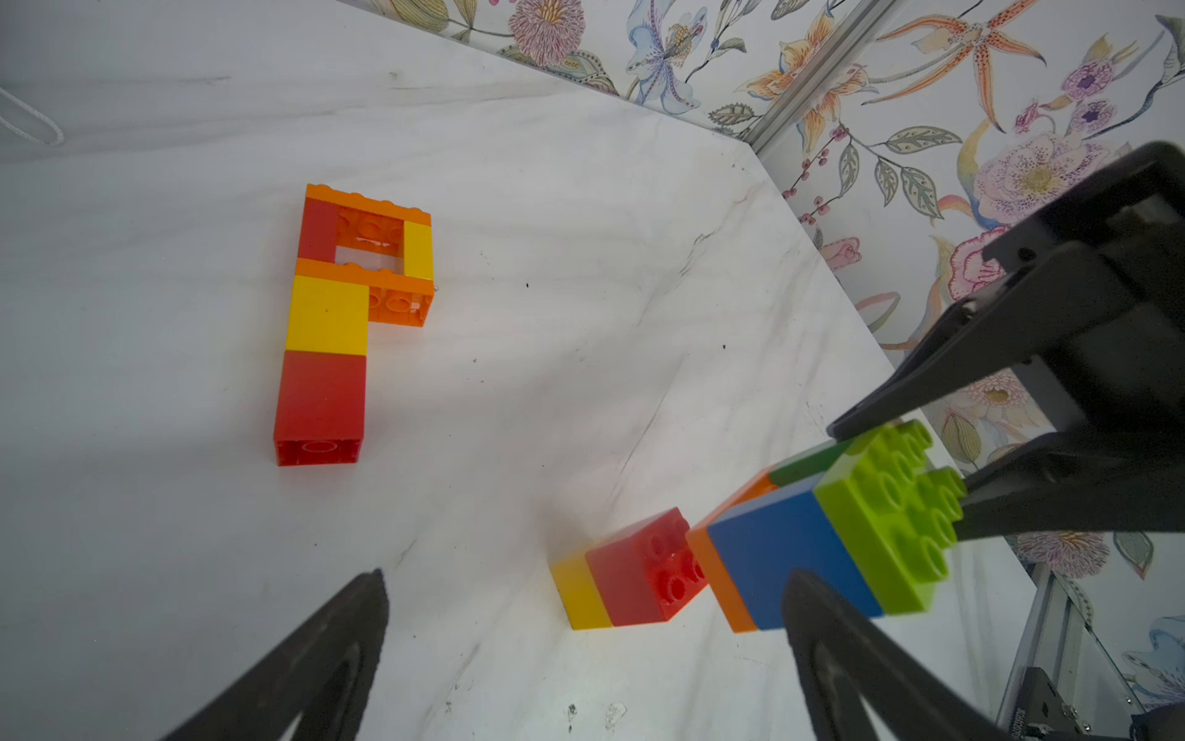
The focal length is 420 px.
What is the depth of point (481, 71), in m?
0.412
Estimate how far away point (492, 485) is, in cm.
22.9
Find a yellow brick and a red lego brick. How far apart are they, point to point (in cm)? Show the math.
Yellow brick: pixel (331, 304), depth ~ 19.8 cm
Red lego brick: pixel (323, 379), depth ~ 18.1 cm
Offset in the image plane ~ 3.3 cm
Depth offset = 19.8 - 18.1 = 1.7 cm
Total distance = sqrt(offset in the image plane**2 + depth offset**2) = sqrt(3.3**2 + 1.7**2) = 3.7 cm
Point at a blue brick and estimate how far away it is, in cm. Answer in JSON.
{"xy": [771, 536], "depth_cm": 11.5}
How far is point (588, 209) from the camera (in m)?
0.396
